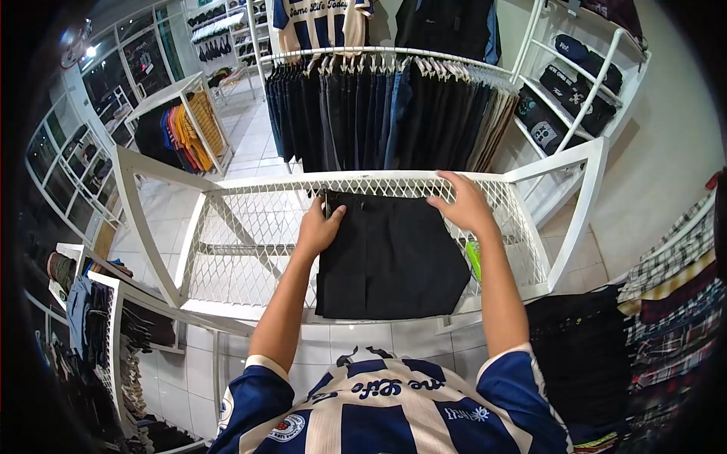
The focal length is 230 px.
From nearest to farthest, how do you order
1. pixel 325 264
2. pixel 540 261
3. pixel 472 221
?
pixel 472 221 → pixel 325 264 → pixel 540 261

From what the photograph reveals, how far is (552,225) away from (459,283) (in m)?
2.050

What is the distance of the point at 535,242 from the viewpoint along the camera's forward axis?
538mm

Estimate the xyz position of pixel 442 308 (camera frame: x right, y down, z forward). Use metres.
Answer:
(0.128, 0.160, 0.419)

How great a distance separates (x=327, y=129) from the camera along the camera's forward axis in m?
1.270

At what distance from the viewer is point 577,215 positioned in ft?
1.210

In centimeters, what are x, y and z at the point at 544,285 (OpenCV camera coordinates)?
(42.6, 15.3, 46.7)

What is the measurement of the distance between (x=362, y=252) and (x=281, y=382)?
0.285 metres

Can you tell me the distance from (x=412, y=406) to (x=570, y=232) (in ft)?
1.567

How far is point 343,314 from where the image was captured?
1.292 feet

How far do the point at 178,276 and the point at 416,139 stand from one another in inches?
53.13

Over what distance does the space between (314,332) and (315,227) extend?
47.13 inches

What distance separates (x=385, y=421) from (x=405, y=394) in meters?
0.071

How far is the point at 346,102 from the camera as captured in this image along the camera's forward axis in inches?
43.82

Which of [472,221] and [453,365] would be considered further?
[453,365]

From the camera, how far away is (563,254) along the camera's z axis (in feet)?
1.370

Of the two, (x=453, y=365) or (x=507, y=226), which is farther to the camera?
(x=453, y=365)

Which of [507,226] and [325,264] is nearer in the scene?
[325,264]

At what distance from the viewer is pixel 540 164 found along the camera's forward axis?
480mm

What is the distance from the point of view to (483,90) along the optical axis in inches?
41.75

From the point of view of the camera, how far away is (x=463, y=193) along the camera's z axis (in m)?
0.390

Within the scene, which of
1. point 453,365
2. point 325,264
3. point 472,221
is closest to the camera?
point 472,221

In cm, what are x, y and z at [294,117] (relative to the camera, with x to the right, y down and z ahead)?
(-44.8, -58.6, 111.0)
